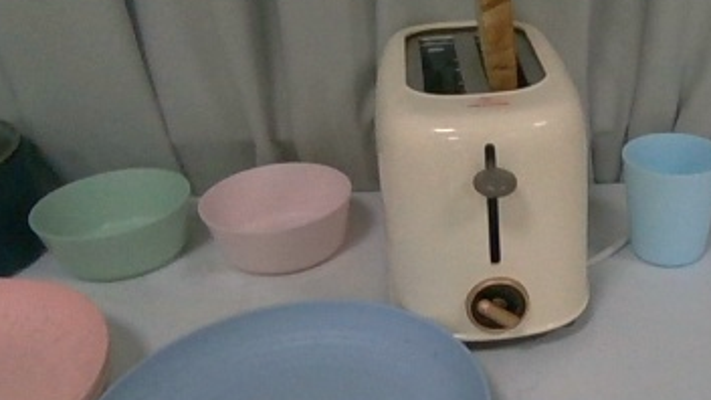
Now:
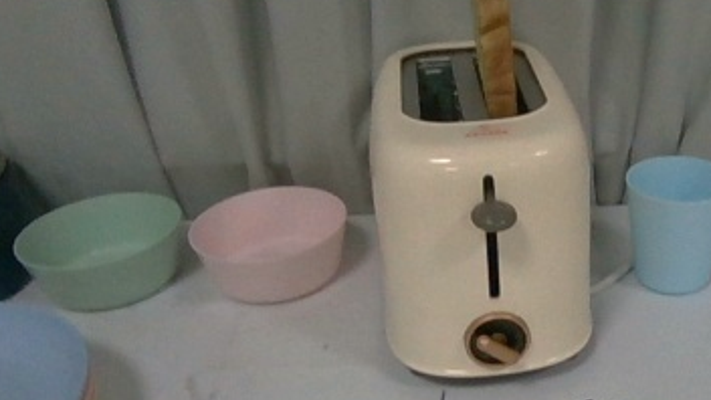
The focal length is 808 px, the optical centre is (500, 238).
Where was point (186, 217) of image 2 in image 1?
[195, 192]
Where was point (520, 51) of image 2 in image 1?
[520, 30]
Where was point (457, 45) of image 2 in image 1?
[459, 24]
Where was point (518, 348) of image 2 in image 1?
[517, 313]
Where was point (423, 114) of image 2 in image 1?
[426, 87]
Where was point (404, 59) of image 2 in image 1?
[408, 37]
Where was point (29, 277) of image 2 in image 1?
[44, 248]
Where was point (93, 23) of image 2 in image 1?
[106, 2]
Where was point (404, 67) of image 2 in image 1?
[409, 44]
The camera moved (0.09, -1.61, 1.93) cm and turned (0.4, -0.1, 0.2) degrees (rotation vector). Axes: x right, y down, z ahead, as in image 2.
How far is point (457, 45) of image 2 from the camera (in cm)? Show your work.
In image 1: (459, 24)
Lens distortion: small
With the camera's turn undone = (459, 24) rotated by (-0.4, 0.1, -0.2) degrees = (460, 30)
Disparity in y = 30 − 45 = -15 px
Pixels from centre = 30 − 238 = -208 px
Depth = (focal length × move down − pixels from centre × move ahead) / disparity = (808 × (-1.61) − (-208) × 1.93) / (-15) = (-1300.88 − (-401.44)) / (-15) = -899.44 / (-15) = 60.0 cm
